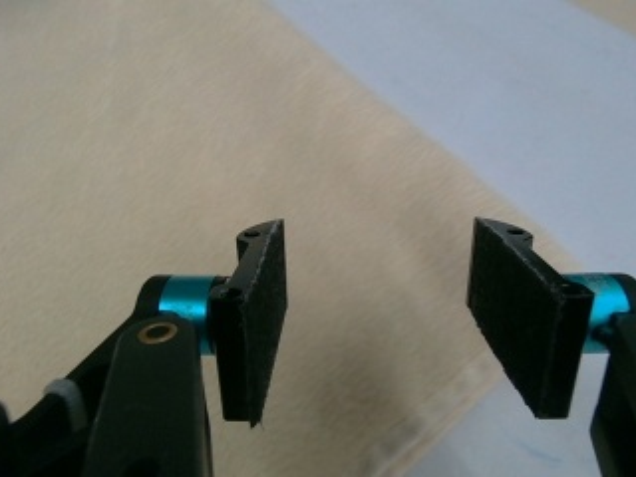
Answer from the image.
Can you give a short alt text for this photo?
An open black gripper with shiny blue parts hovers over beige fabric lying on a pale surface.
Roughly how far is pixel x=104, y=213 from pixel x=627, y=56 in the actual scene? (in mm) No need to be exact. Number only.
269
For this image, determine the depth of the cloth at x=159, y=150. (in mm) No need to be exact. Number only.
209
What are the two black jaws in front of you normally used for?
They are used for gripping and holding objects between them.
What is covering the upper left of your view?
It is a piece of plain beige fabric.
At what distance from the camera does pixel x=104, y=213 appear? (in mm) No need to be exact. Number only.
194
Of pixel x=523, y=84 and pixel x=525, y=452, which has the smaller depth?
pixel x=525, y=452
